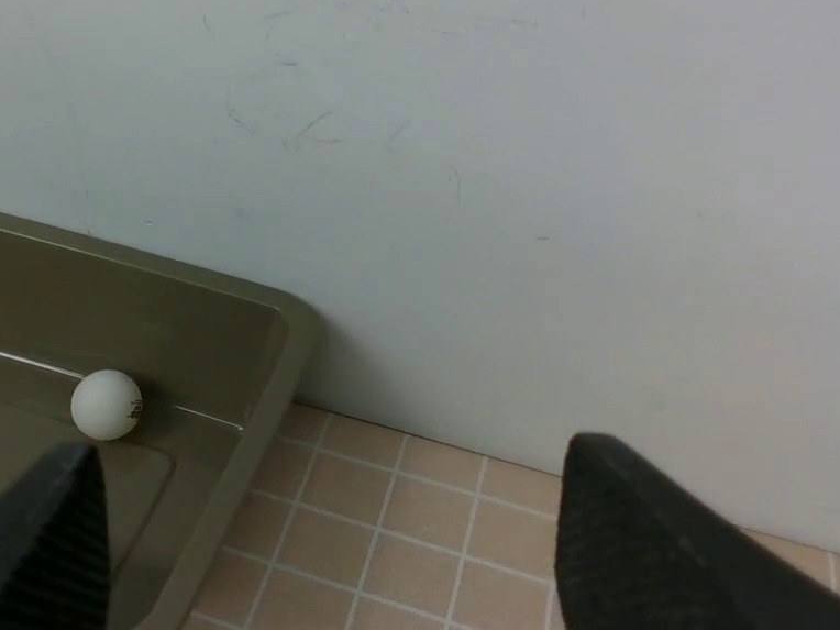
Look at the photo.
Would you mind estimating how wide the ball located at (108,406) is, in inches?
Around 1.6 inches, I'd say.

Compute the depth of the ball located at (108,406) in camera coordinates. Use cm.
Estimated at 56.3 centimetres.

